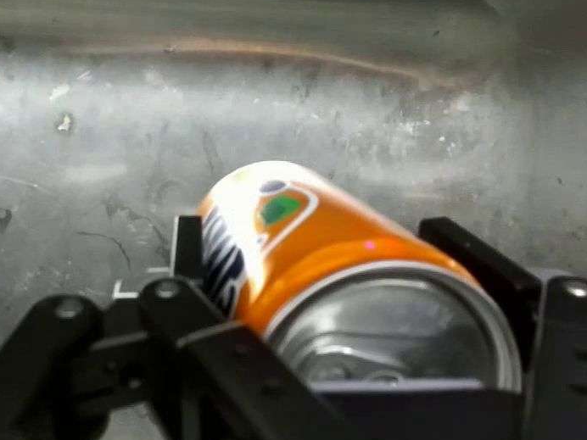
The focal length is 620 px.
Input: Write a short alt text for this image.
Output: Gripper holding an orange drink can
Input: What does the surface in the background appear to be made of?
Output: It appears to be made of scratched, shiny metal.
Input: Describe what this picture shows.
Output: An orange drink can lies on its side between the black jaws of a gripper, above a scuffed grey metal surface.
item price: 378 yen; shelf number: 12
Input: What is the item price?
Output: The item price is 378 yen.
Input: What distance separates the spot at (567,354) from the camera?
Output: 10 centimetres
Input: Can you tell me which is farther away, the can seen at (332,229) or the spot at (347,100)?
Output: The spot at (347,100)
